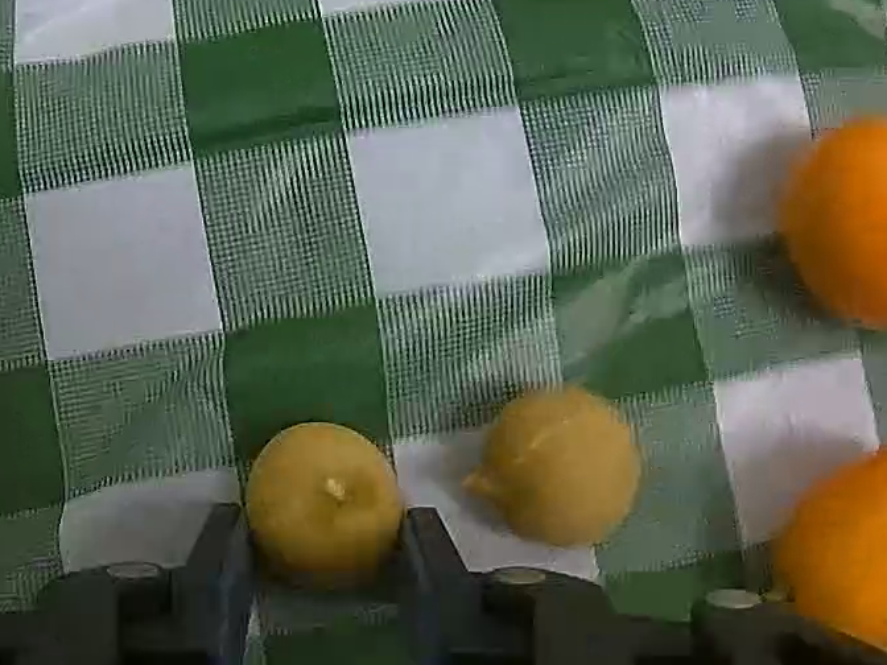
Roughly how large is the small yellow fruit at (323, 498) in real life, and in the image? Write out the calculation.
Actual span: about 2.4 cm
Edges: (317, 421), (331, 581)
Span in pixels = sqrt((331 - 317)^2 + (581 - 421)^2) = 161 px
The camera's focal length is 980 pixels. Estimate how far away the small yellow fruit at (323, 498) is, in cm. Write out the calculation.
Distance = focal length * actual span / span in pixels = 980 * 2.4 / 161 = 14.6 cm
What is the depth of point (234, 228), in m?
0.176
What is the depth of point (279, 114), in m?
0.181
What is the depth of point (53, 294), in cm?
17.4
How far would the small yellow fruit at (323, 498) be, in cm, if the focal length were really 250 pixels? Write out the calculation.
Distance = focal length * actual span / span in pixels = 250 * 2.4 / 161 = 3.7 cm
